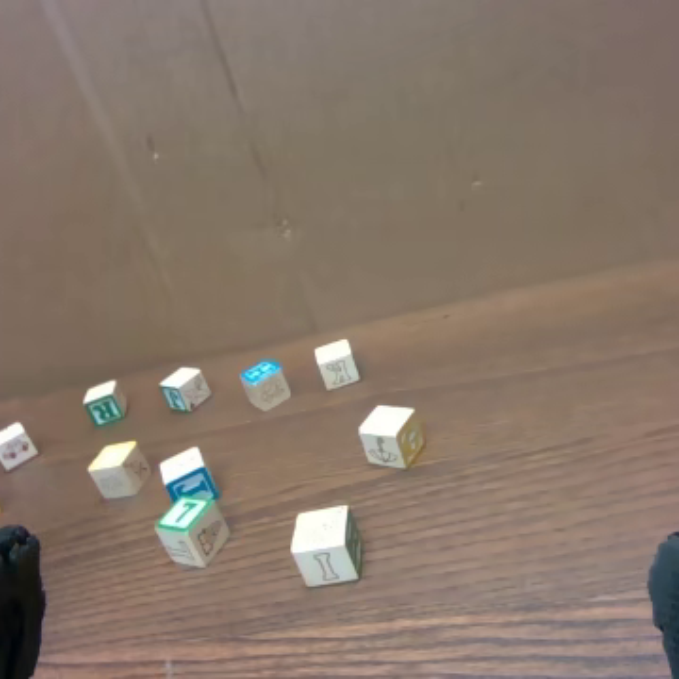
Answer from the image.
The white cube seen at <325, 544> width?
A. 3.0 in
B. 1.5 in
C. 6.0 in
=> B.
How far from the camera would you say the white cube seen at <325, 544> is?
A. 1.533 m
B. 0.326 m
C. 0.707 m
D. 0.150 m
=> B.
